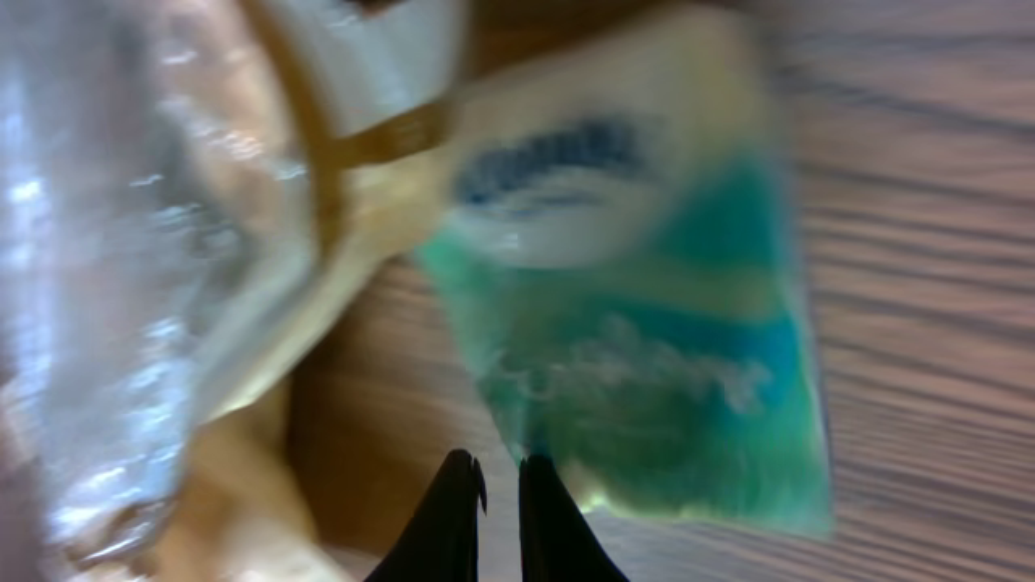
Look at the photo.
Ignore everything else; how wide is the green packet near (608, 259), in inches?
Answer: 2.7
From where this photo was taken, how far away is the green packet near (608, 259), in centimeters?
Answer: 10.1
